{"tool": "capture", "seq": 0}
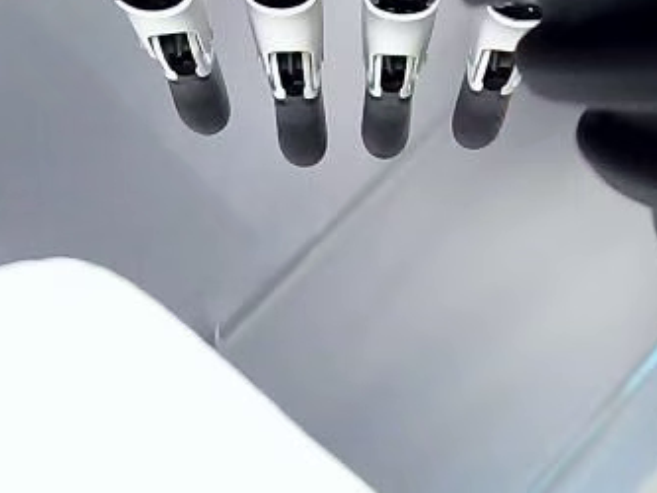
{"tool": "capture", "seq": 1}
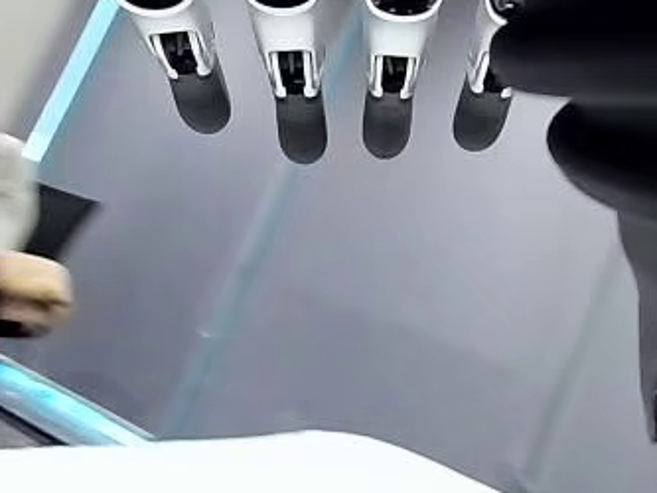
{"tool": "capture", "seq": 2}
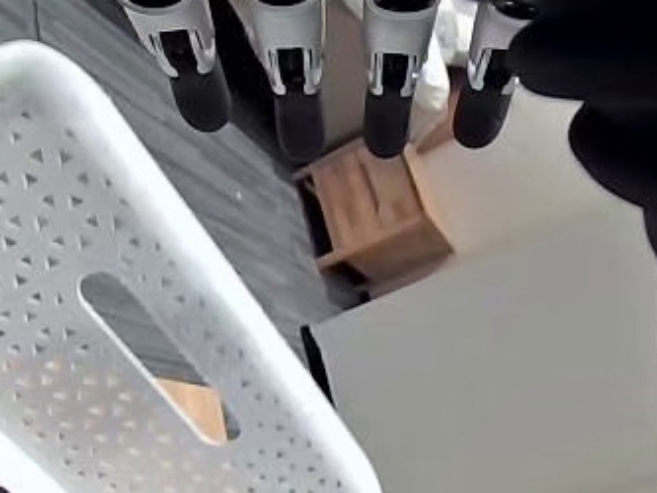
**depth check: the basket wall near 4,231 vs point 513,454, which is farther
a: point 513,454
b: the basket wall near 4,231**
a

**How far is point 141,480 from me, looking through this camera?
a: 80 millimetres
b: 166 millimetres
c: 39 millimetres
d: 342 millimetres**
d

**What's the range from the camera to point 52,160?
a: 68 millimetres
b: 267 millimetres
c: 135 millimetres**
b

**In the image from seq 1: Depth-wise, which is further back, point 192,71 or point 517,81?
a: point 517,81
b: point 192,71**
b

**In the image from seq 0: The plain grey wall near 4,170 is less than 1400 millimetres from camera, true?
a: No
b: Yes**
b

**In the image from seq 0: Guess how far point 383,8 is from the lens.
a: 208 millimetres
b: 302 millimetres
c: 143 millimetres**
c

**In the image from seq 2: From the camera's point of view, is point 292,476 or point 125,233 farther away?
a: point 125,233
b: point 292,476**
b

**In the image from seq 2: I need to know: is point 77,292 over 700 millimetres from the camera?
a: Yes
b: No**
b

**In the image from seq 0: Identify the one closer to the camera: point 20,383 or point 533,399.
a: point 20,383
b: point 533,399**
a

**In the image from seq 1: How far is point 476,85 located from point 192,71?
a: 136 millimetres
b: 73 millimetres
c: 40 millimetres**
b

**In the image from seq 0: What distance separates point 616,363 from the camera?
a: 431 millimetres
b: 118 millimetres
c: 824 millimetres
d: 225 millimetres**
c

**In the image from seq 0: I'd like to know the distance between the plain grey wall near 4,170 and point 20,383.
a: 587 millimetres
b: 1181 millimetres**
a

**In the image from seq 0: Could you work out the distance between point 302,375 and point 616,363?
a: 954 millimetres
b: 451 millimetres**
b

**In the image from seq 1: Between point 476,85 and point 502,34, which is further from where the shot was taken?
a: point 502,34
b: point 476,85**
b

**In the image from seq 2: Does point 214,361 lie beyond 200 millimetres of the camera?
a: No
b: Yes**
b

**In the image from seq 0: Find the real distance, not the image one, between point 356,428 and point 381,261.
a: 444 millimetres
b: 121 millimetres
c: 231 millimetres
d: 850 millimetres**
c

